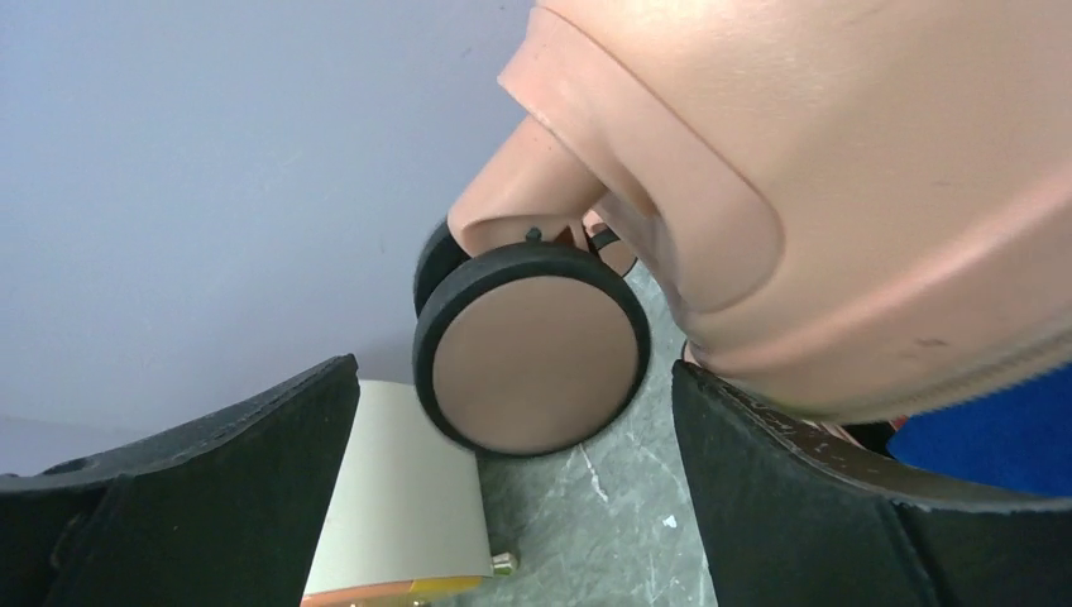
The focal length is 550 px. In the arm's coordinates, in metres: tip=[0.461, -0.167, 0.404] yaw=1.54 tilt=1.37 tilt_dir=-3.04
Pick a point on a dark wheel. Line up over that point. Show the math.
Dark wheel: at (534, 338)
Going straight down, the gripper lands at: (512, 370)
Gap right in the image ≈ 0.015 m
Gap up in the image ≈ 0.002 m
Image right, in the arm's axes = (cos(yaw), sin(yaw)) = (cos(1.54), sin(1.54)) = (0.031, 1.000)
Image up, in the arm's axes = (-sin(yaw), cos(yaw)) = (-1.000, 0.031)
Move = gap right × image right + gap up × image up = 0.015 × (0.031, 1.000) + 0.002 × (-1.000, 0.031) = (-0.002, 0.015) m
Goal = tip + move = (0.461, -0.167) + (-0.002, 0.015) = (0.459, -0.152) m
Length of the move = √((-0.002)² + 0.015²) = 0.015 m
Lined up before moving (within 0.02 m)? 0.015 < 0.02, so yes
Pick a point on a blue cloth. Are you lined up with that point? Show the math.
Blue cloth: at (991, 441)
Going straight down, the gripper lands at: (512, 370)
Gap right in the image ≈ 0.126 m
Gap up in the image ≈ 0.014 m (measured parallel to the ground, though from here the point appears below the landing spot)
Image right, in the arm's axes = (cos(yaw), sin(yaw)) = (cos(1.54), sin(1.54)) = (0.031, 1.000)
Image up, in the arm's axes = (-sin(yaw), cos(yaw)) = (-1.000, 0.031)
Move = gap right × image right + gap up × image up = 0.126 × (0.031, 1.000) + 0.014 × (-1.000, 0.031) = (-0.010, 0.126) m
Goal = tip + move = (0.461, -0.167) + (-0.010, 0.126) = (0.451, -0.041) m
Length of the move = √((-0.010)² + 0.126²) = 0.126 m
Lined up (within 0.02 m)? 0.126 ≥ 0.02, so no
